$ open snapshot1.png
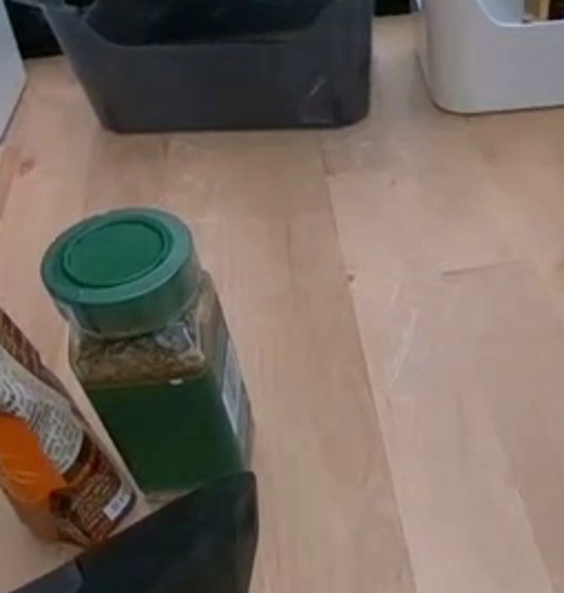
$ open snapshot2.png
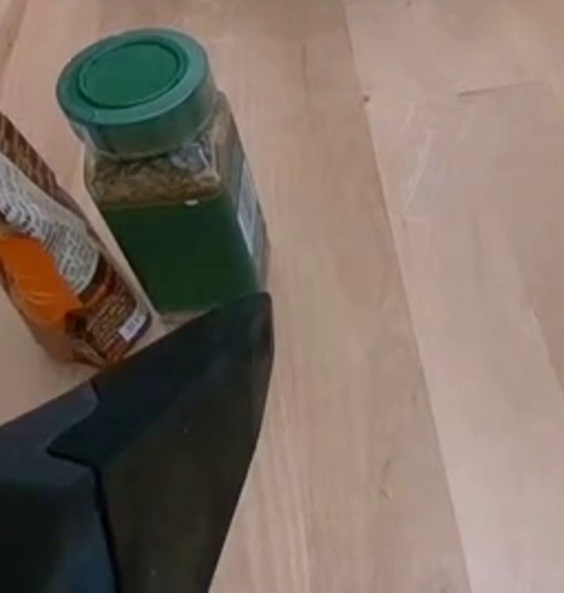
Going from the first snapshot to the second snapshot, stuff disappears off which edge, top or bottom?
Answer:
top
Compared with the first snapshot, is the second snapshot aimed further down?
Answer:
yes
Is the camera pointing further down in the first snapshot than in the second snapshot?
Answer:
no
